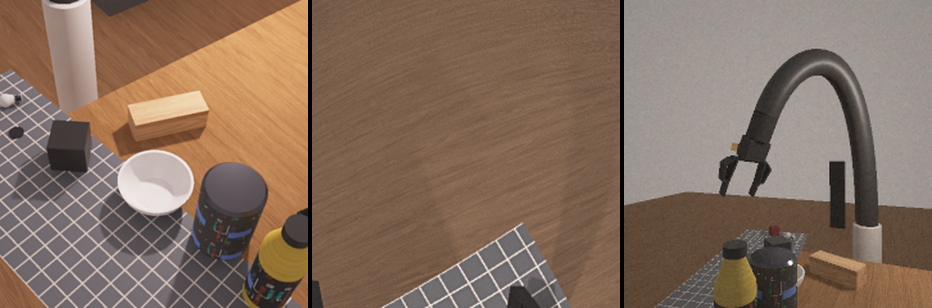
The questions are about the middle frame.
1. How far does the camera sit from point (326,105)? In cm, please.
131.4
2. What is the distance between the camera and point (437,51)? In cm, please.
143.0
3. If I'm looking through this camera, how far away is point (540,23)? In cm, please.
155.4
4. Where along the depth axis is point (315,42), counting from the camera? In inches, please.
63.5
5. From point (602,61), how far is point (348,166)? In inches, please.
63.0
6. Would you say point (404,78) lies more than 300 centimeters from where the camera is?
No.
